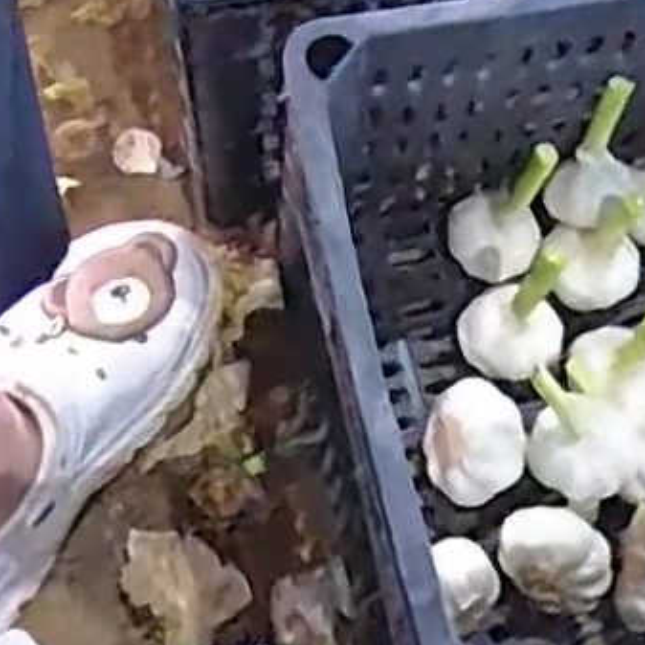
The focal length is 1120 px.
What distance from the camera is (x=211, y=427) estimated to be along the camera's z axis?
0.672 meters

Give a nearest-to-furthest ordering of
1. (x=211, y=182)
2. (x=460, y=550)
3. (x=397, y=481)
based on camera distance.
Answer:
1. (x=397, y=481)
2. (x=460, y=550)
3. (x=211, y=182)

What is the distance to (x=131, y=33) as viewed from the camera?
2.555ft

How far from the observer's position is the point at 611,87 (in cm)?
56.6

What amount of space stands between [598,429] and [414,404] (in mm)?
109

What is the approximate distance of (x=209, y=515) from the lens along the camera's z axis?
26.06 inches

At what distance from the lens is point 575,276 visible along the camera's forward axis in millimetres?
641

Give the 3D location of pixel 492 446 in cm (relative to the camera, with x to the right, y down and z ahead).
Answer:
(8.8, 6.3, 58.4)

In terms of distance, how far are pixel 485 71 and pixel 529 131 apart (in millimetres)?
71

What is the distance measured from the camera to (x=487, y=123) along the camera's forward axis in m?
0.588

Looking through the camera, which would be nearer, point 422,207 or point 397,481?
point 397,481

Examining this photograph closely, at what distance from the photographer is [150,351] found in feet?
2.036

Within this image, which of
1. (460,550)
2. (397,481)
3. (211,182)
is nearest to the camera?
(397,481)

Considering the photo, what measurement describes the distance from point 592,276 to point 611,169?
6.3 cm

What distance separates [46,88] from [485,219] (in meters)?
0.312

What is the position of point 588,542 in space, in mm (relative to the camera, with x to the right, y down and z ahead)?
(132, 108, 569)

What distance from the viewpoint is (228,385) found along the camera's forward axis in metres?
0.680

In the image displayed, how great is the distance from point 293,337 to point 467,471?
0.140 meters

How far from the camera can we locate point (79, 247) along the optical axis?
65.8 centimetres

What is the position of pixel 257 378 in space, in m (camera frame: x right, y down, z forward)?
(-0.038, 0.032, 0.675)

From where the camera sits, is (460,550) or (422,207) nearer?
(460,550)

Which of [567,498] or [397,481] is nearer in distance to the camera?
[397,481]

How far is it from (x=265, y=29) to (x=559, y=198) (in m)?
0.210
